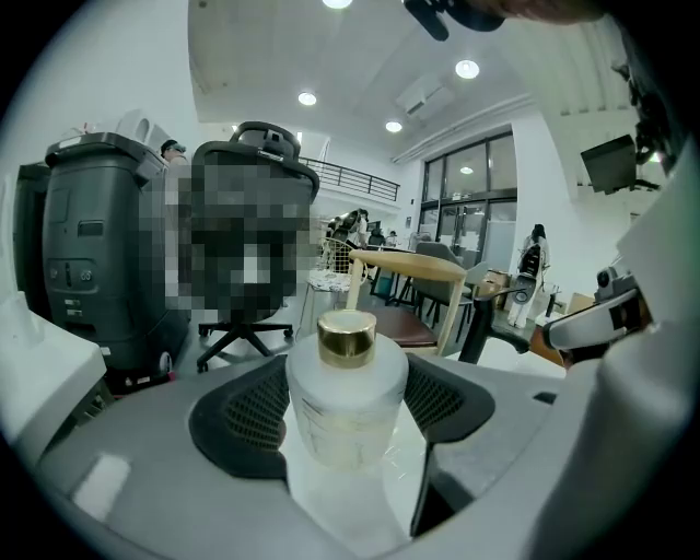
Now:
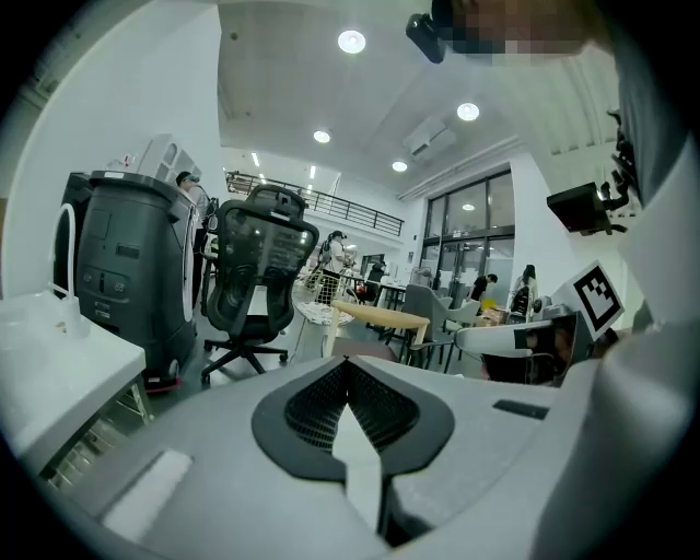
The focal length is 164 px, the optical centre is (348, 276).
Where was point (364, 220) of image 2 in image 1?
[358, 185]
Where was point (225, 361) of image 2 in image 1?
[223, 345]
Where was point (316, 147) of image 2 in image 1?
[301, 111]
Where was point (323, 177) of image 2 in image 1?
[311, 143]
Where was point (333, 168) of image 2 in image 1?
[321, 133]
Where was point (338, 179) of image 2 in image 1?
[327, 144]
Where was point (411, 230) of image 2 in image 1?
[408, 194]
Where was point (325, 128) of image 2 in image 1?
[310, 89]
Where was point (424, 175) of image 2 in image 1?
[420, 136]
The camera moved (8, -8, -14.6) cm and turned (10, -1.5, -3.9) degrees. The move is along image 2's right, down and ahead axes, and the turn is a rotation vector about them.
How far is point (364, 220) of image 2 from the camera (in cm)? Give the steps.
Same point in image 1: (358, 185)
Lens distortion: small
With the camera's turn undone = (358, 185) rotated by (-10, 1.5, 3.9) degrees = (366, 220)
Disparity in x = 366 - 364 = 2 px, too small to triangulate
Depth: about 633.1 cm
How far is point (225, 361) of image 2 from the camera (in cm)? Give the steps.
Same point in image 1: (223, 345)
Lens distortion: too large to triangulate
Depth: about 82.0 cm
